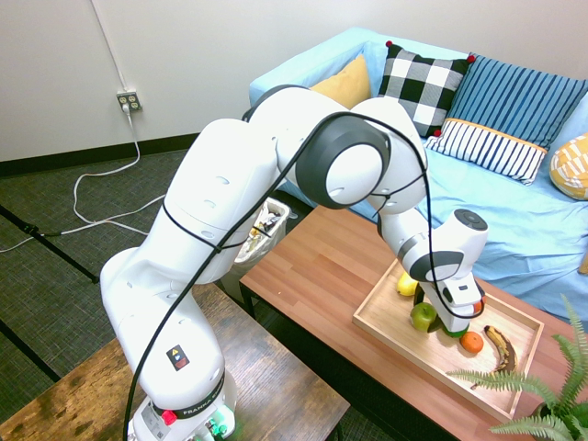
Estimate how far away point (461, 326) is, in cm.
77.0
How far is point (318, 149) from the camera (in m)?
0.367
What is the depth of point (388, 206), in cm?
53.6
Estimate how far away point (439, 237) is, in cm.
68.3
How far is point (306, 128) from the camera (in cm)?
39.2
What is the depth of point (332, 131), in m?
0.369
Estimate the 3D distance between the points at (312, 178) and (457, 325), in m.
0.577
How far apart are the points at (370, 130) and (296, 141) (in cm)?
8.1
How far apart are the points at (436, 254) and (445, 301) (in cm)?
18.9
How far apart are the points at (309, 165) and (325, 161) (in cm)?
2.0
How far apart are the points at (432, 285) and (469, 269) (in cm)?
11.5
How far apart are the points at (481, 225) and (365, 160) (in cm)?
42.2
